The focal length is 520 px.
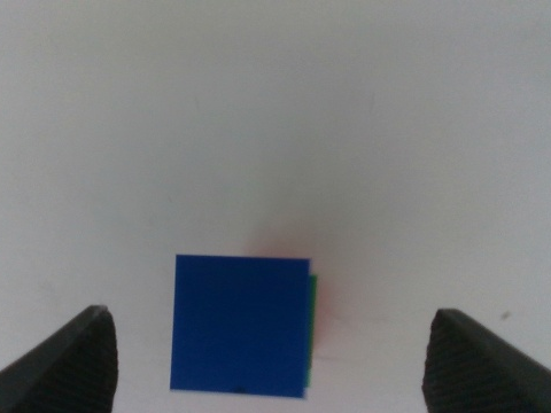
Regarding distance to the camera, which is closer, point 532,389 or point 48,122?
point 532,389

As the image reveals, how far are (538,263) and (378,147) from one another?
0.116 m

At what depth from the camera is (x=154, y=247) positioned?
333mm

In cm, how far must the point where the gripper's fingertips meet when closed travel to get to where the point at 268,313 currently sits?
7.7

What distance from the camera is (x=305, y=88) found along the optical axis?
0.338 meters

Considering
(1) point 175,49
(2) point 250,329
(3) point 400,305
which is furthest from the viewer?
(1) point 175,49

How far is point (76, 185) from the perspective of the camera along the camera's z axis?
1.110ft

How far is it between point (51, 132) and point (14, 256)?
8.6 cm

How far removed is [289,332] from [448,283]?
0.508ft

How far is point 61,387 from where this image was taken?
0.089 meters

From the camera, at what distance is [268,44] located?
0.342 m

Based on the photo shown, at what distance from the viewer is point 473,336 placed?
10.3 cm

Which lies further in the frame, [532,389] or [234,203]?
[234,203]

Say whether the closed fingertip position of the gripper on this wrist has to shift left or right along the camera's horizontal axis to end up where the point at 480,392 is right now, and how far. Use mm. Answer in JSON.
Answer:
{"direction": "right", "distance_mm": 38}

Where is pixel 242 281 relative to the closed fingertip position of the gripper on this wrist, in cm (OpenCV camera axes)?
(-1.1, -0.3, 7.6)

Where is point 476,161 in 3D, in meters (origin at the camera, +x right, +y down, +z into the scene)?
(0.122, -0.028, 0.326)

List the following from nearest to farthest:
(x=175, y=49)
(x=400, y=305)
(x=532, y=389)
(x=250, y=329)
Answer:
(x=532, y=389)
(x=250, y=329)
(x=400, y=305)
(x=175, y=49)

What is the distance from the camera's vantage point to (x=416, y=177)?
1.066 feet

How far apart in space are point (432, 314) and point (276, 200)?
0.116 metres

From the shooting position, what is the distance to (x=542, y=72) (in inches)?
12.93

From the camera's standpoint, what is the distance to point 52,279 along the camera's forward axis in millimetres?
332

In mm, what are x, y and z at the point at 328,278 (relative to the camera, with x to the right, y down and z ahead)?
(32, 44, 319)

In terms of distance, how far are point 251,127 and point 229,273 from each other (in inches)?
6.34

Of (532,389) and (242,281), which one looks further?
(242,281)

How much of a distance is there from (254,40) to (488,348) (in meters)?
0.284

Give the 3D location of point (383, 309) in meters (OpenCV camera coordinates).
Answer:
(0.065, 0.062, 0.317)

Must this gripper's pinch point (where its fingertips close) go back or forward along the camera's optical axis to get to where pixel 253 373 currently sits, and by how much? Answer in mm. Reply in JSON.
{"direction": "forward", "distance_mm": 75}
